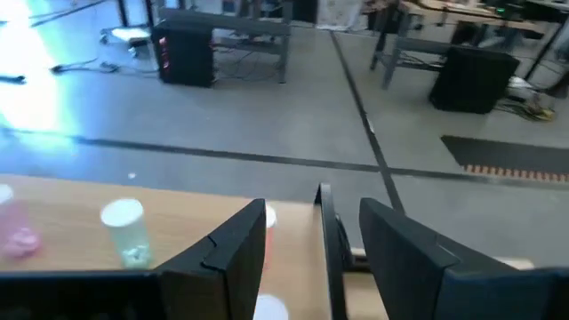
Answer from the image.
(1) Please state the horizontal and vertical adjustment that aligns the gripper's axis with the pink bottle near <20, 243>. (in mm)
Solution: The in-plane displacement from the gripper axis to the pink bottle near <20, 243> amounts to 229 mm left and 88 mm down.
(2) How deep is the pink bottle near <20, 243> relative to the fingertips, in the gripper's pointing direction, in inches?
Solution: It's 3.8 in.
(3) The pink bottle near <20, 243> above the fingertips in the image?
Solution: No.
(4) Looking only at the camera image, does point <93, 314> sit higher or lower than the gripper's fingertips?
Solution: Point <93, 314> is lower in the camera image.
